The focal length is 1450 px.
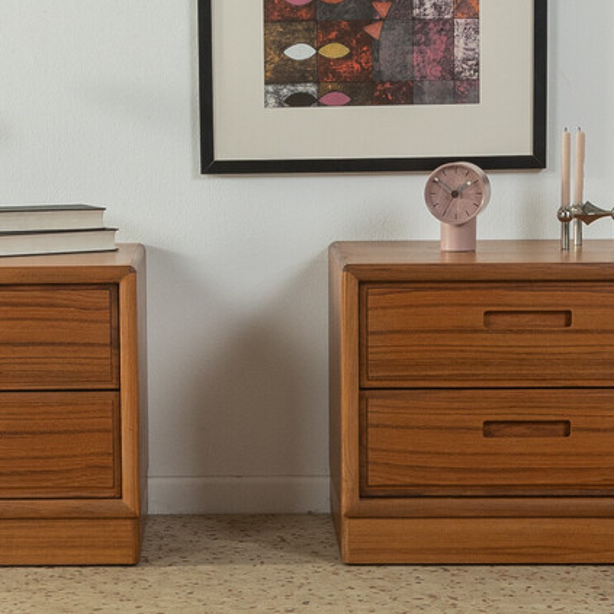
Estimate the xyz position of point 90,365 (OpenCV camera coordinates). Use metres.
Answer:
(-0.42, 0.11, 2.78)

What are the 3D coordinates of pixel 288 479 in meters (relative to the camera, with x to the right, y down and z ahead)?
(-0.04, 0.39, 3.29)

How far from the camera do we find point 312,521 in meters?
3.20

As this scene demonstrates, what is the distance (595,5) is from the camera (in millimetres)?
3221

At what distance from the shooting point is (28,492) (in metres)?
2.80

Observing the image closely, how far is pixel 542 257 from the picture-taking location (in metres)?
2.87

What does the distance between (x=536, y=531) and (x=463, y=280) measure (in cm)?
52

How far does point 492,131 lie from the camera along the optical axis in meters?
3.22

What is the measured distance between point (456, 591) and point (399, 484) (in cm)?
26

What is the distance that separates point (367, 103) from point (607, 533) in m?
1.06

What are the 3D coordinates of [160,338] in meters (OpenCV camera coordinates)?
(-0.33, 0.07, 3.25)

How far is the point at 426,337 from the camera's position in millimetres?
2817

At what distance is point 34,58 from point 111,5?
0.67 ft

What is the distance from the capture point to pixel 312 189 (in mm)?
3233

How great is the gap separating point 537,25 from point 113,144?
961mm

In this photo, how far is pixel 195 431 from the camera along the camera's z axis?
129 inches

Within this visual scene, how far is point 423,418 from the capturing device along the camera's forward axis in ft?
9.29

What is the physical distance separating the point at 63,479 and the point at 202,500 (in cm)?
54
